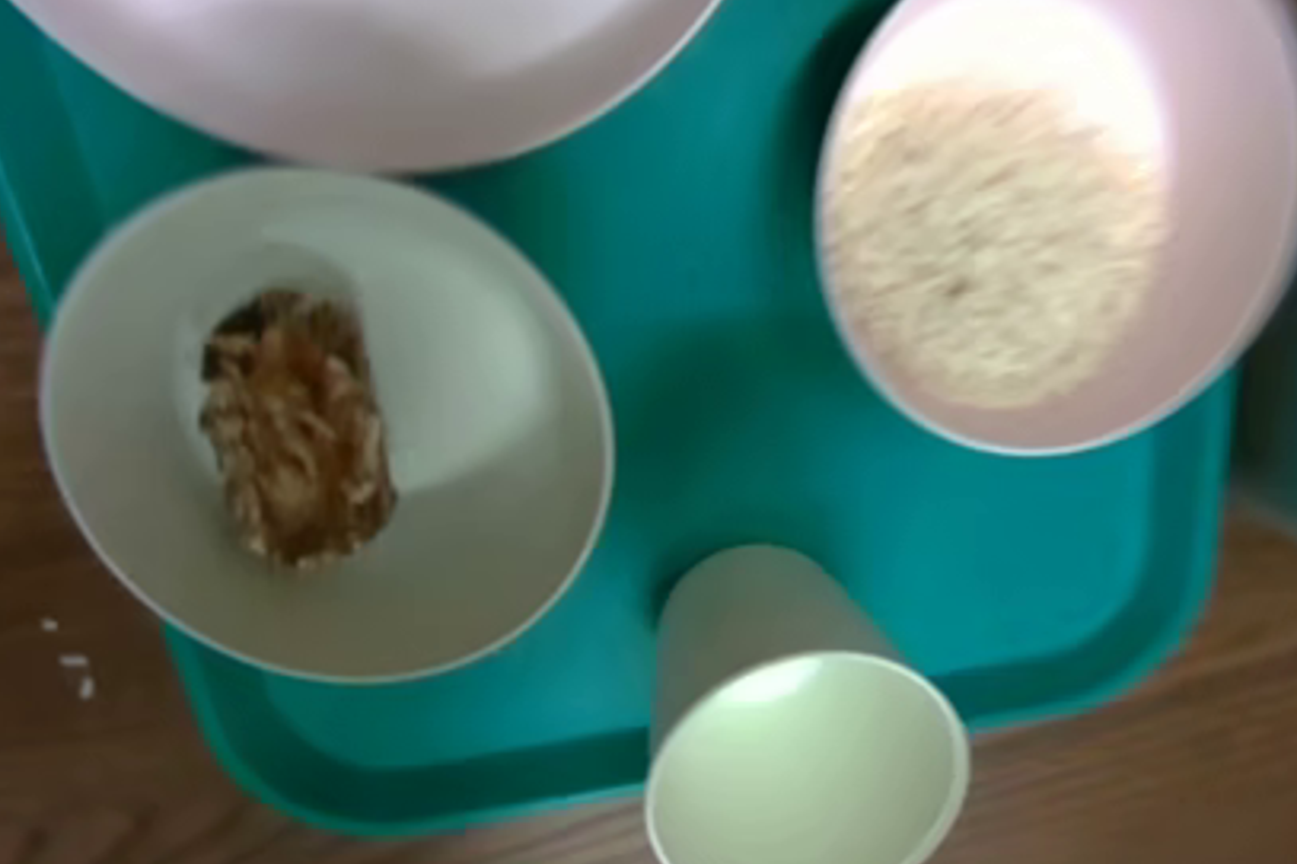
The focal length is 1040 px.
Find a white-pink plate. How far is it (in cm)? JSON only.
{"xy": [342, 78], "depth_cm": 23.4}
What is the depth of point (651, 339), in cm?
28.0
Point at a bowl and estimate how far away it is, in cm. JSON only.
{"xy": [492, 400], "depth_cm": 26.5}
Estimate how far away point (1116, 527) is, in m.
0.332
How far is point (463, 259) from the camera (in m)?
0.233
